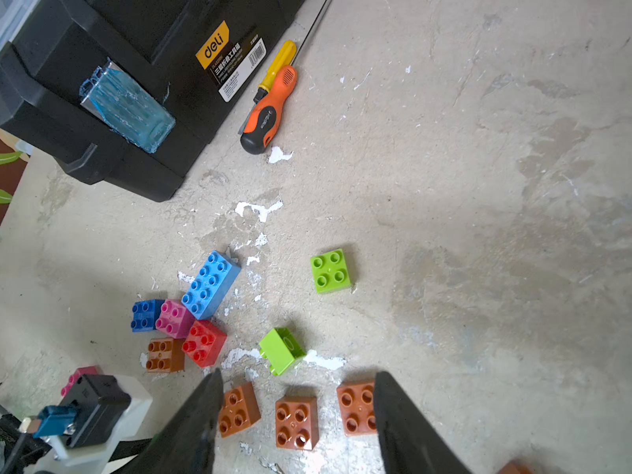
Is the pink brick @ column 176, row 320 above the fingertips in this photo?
Yes

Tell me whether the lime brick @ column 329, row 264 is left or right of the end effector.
Right

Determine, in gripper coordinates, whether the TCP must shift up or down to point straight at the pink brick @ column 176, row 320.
Down

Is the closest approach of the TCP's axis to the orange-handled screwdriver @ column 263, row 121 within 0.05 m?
No

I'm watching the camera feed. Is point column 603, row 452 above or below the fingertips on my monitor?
Below

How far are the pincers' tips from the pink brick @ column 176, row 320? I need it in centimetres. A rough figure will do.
Around 23 cm

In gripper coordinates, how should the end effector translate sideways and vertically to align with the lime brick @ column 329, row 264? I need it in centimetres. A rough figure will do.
Right 3 cm / down 4 cm

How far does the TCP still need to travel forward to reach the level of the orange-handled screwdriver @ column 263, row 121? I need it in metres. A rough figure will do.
Around 0.26 m

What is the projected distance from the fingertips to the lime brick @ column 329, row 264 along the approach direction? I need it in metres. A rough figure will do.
Around 0.15 m

